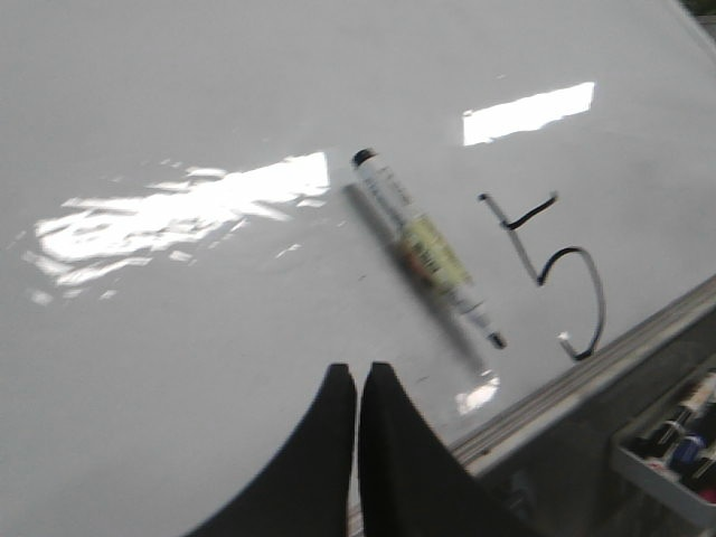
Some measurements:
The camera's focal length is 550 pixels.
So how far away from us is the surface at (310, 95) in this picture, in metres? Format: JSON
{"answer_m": 0.334}
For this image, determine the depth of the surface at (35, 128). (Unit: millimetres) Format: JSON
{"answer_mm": 259}
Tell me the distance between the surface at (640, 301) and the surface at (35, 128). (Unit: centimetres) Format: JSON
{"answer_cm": 36.3}
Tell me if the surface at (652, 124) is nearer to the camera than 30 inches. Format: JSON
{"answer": true}
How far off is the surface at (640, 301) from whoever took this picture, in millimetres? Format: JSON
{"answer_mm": 365}
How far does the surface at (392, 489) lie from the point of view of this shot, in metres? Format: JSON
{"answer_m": 0.070}
